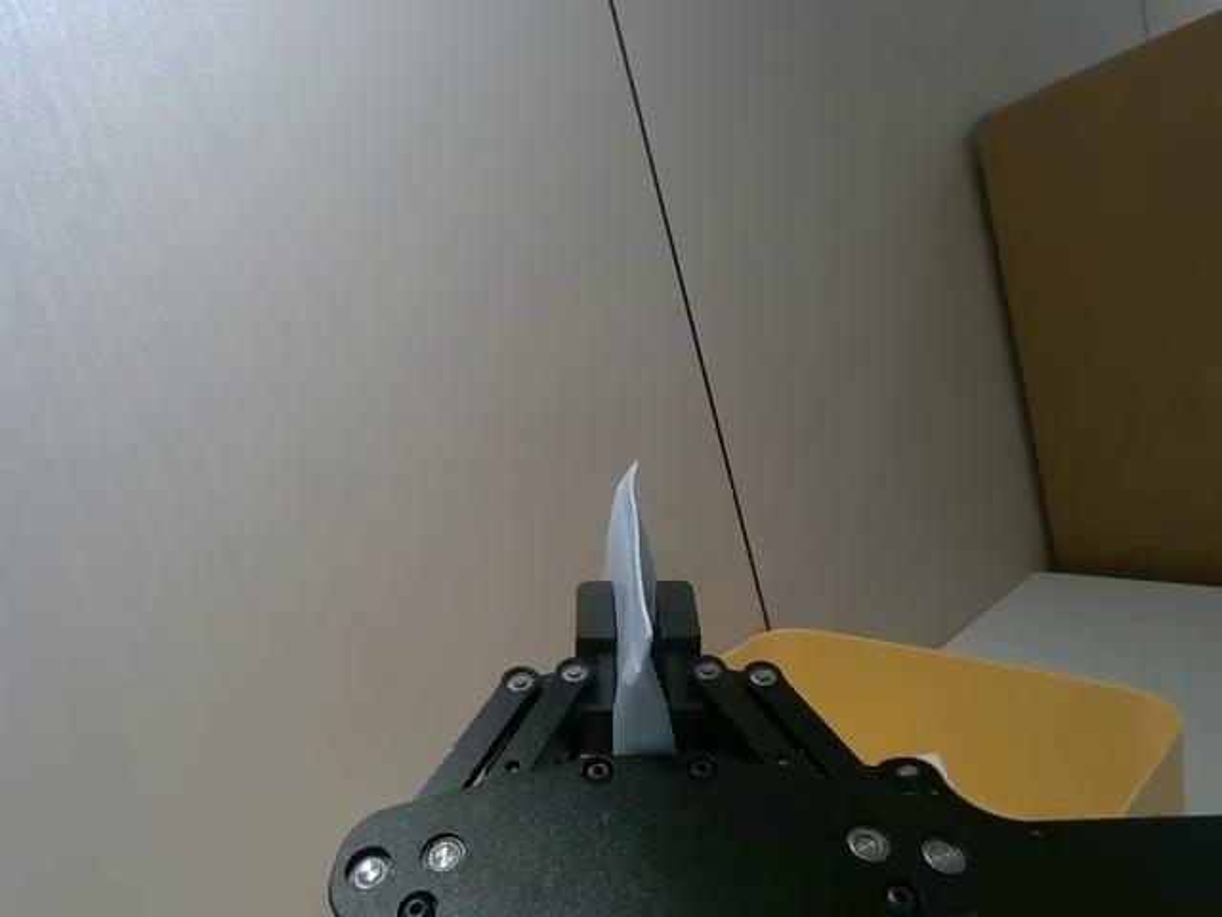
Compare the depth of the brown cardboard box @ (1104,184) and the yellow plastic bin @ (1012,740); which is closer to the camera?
yellow plastic bin
